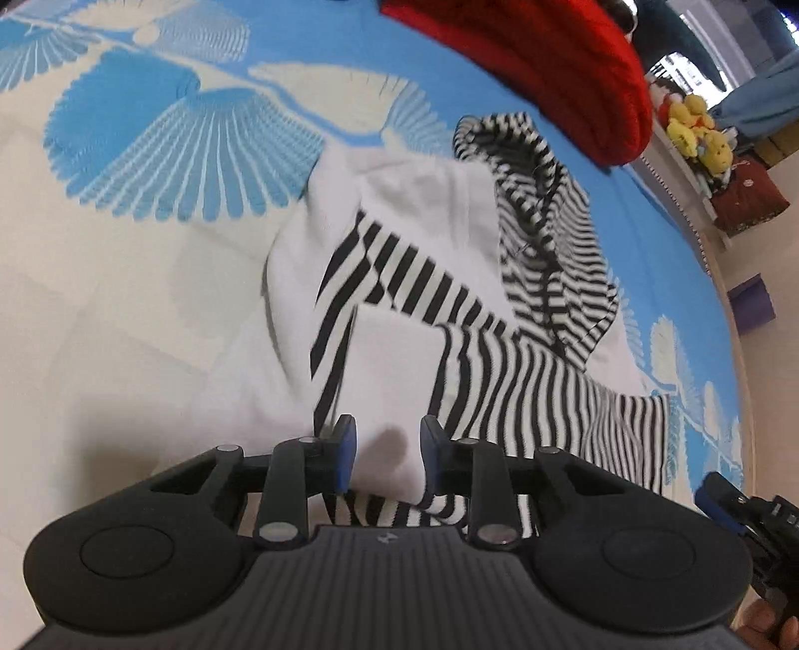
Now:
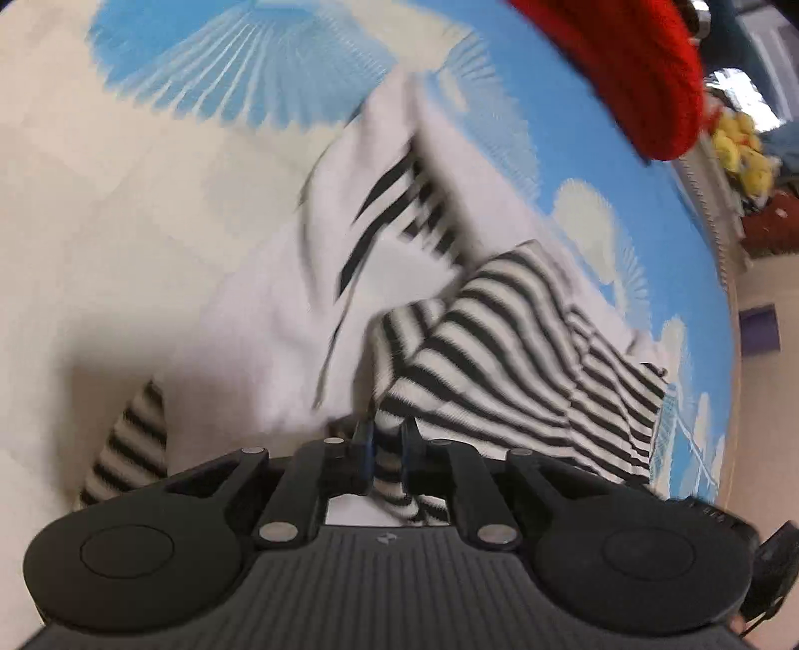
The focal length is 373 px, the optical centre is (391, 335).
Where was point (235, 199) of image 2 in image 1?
[202, 297]
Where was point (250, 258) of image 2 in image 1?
[225, 353]
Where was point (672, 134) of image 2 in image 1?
[624, 136]
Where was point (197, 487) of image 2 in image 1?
on the gripper
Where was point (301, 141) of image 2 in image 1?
[257, 229]
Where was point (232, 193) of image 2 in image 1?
[199, 292]
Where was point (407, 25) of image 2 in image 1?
[344, 89]
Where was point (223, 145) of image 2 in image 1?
[183, 244]
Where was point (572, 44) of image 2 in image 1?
[511, 70]
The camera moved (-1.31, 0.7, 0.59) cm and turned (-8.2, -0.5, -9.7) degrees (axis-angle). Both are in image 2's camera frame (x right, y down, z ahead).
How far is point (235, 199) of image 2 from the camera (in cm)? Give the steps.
In image 1: (202, 297)
Lens distortion: too large to triangulate
Depth ~ 17.1 cm
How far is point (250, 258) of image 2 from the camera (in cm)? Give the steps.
In image 1: (225, 353)
Lens distortion: too large to triangulate
Depth ~ 17.3 cm
